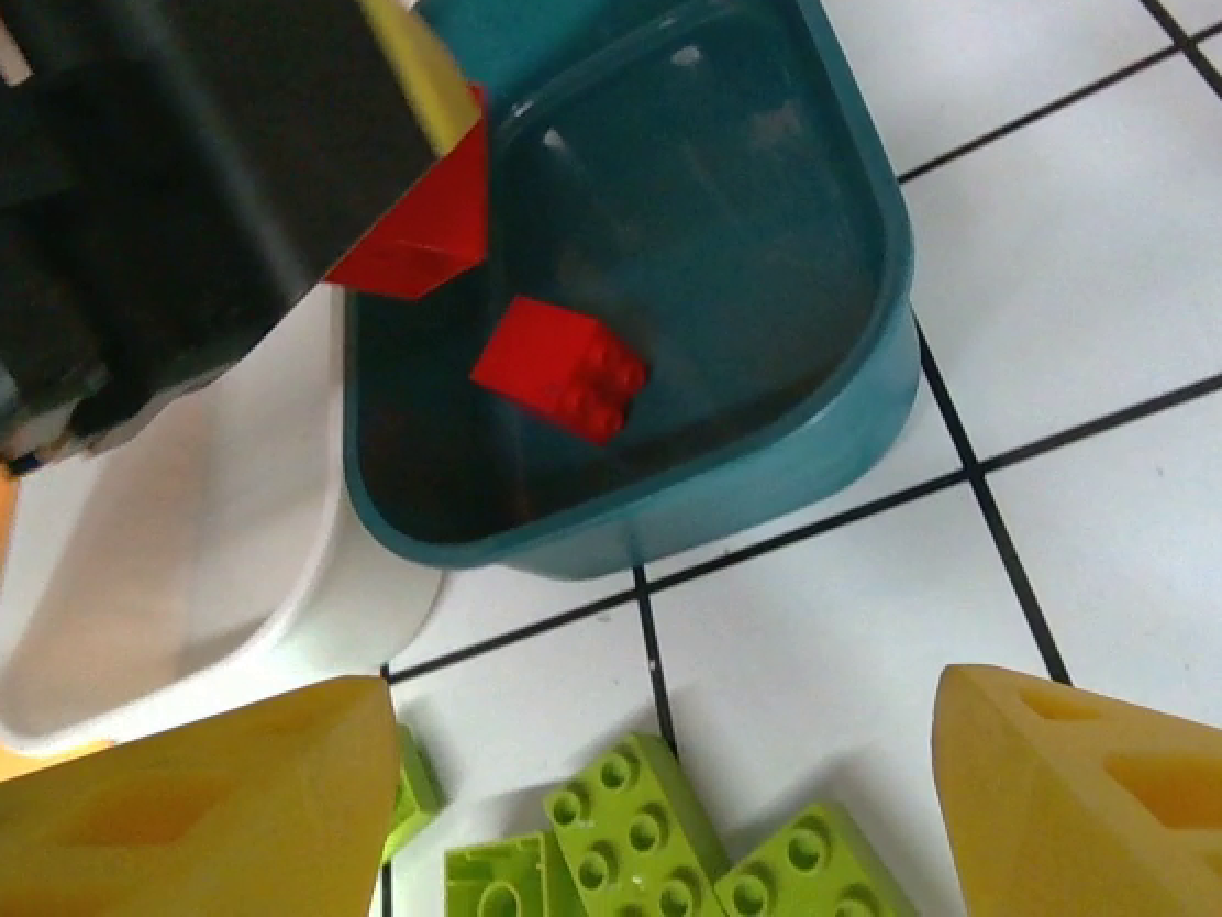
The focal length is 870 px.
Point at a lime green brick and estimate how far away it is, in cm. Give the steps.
Position in the image: (638, 841)
Edges: (569, 869), (703, 815)
Apparent size = √((703 − 569)² + (869 − 815)²) = 144 px
Actual size ≈ 3.5 cm
Depth = focal length × actual size ÷ apparent size = 870 × 3.5 ÷ 144 = 21.1 cm
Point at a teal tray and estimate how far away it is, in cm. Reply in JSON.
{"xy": [693, 185], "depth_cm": 31.1}
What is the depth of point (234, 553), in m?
0.350
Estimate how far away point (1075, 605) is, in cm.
20.1
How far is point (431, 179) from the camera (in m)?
0.188
